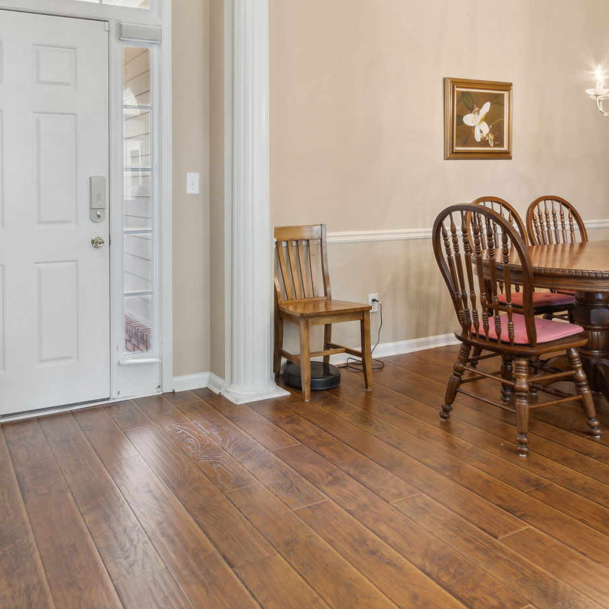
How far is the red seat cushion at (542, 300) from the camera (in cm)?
378.5
